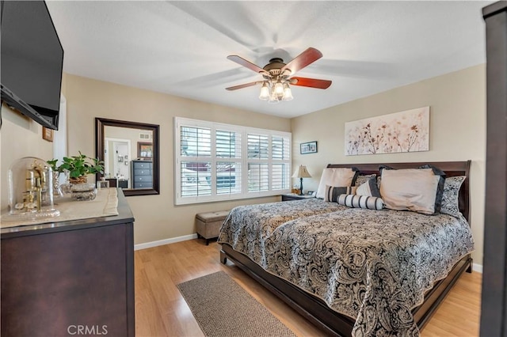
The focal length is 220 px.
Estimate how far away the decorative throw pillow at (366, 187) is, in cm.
289.1
